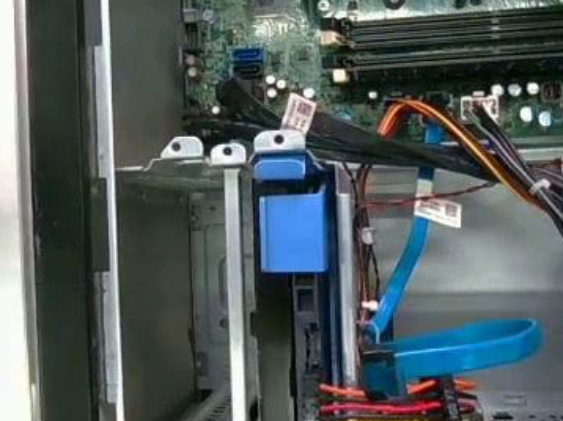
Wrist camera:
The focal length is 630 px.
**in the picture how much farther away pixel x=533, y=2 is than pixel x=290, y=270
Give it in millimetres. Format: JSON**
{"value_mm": 123}

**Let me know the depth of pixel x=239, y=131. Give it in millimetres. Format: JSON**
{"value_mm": 305}

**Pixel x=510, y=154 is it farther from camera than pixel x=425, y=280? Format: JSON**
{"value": false}

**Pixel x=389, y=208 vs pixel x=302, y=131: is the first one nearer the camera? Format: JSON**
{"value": false}

